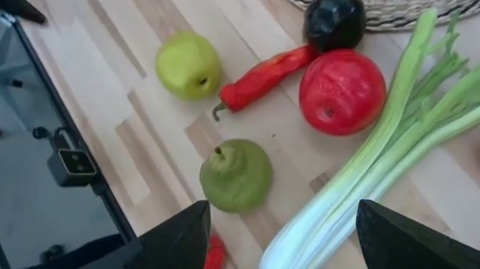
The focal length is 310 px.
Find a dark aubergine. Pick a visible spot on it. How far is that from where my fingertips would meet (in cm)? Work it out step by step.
Where the fingertips would meet: pixel (285, 211), depth ≈ 10.9 cm
Dark aubergine: pixel (334, 19), depth ≈ 28.9 cm
Forward = object depth - fingertip depth = 28.9 - 10.9 = 18.0 cm
Right of the fingertips ≈ 6.4 cm
Down from the fingertips ≈ -15.3 cm
Total distance = sqrt(forward^2 + right^2 + down^2) = sqrt(18.0^2 + 6.4^2 + (-15.3)^2) = 24.5 cm
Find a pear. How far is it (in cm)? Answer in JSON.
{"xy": [236, 174], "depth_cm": 29.2}
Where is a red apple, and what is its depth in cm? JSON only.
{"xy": [341, 90], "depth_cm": 26.3}
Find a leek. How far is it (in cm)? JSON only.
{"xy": [379, 165], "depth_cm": 28.8}
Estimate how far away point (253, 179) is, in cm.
30.7
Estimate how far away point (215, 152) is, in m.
0.274
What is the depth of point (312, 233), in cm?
29.9
